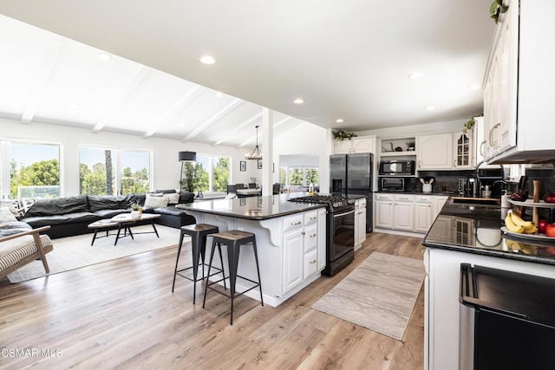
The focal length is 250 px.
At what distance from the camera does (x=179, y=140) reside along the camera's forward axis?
27.3 ft

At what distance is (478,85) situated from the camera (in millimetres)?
3209

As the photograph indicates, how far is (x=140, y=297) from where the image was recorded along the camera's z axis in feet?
8.50

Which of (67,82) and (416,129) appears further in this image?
(416,129)

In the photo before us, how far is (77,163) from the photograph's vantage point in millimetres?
6191

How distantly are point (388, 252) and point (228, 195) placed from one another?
5416 mm

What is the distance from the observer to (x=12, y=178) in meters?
5.35

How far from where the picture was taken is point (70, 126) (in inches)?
239

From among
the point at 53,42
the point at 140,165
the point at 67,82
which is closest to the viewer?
the point at 53,42

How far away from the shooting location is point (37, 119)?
5504mm

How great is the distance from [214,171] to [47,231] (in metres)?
5.41

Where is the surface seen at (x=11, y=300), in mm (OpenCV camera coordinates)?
(-2677, 1162, 2527)

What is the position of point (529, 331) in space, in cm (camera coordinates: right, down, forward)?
(79, 46, 79)

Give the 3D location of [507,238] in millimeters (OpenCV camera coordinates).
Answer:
(1230, 287, 1341)

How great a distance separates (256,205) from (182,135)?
6.13 metres

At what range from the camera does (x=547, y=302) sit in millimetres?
842

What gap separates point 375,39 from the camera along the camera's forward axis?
2.15 meters

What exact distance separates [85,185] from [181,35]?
6096mm

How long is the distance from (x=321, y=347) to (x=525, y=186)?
6.45ft

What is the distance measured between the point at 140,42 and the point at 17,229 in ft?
11.6

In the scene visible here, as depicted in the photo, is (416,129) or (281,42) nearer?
(281,42)

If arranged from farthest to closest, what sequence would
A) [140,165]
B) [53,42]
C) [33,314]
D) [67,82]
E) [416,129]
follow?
[140,165] → [416,129] → [67,82] → [53,42] → [33,314]

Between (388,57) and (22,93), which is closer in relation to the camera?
(388,57)
